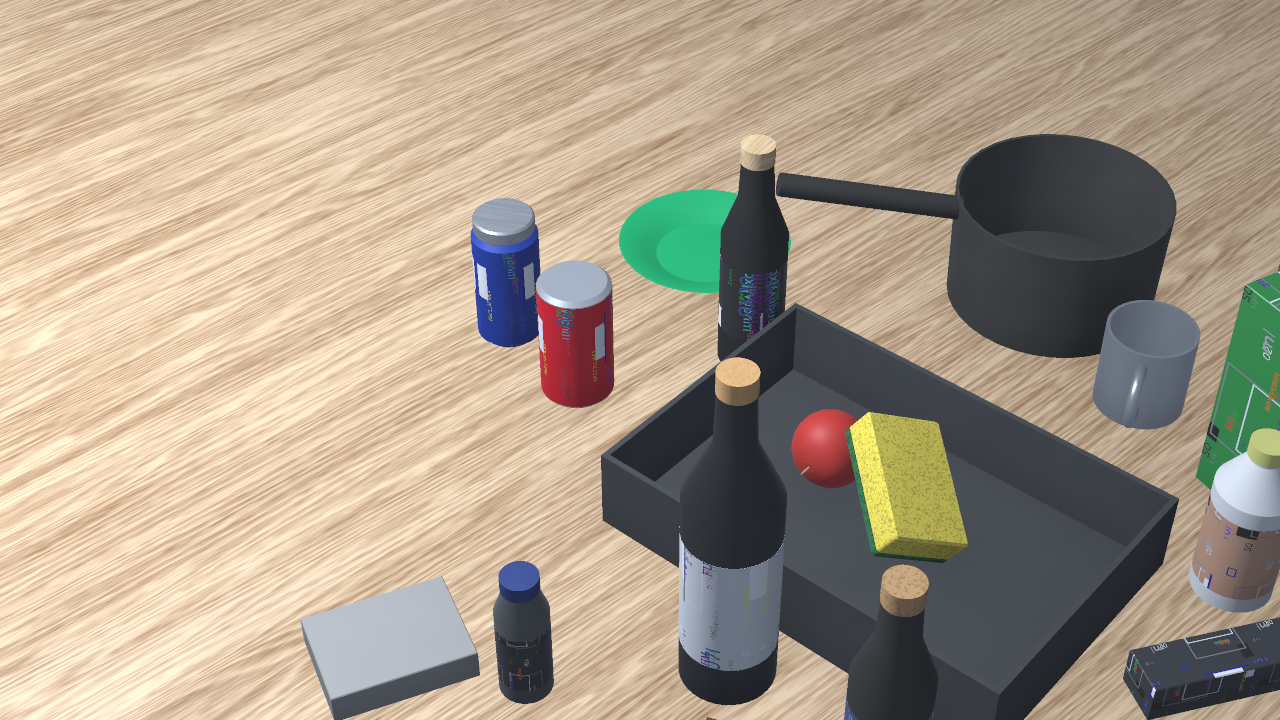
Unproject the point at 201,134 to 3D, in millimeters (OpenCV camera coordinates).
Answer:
(-471, -242, 2018)

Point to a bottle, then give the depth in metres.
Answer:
(895, 655), 1.229 metres

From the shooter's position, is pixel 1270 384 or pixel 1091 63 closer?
pixel 1270 384

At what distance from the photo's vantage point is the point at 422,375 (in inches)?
67.53

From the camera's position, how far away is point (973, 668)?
1.45 meters

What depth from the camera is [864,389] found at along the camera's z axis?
166.1 centimetres

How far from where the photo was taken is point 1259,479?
1.42 m

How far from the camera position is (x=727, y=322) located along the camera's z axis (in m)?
1.69

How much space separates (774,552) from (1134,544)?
0.30 m

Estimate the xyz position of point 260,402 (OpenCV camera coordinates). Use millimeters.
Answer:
(-341, 38, 1689)

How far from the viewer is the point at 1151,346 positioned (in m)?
1.69

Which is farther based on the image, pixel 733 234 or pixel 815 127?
pixel 815 127

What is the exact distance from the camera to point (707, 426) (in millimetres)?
1634

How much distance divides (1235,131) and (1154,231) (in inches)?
12.10

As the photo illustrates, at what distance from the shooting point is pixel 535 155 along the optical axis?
78.11 inches

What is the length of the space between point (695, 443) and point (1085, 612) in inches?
14.88

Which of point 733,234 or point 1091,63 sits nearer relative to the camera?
point 733,234

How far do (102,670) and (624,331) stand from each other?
1.877ft
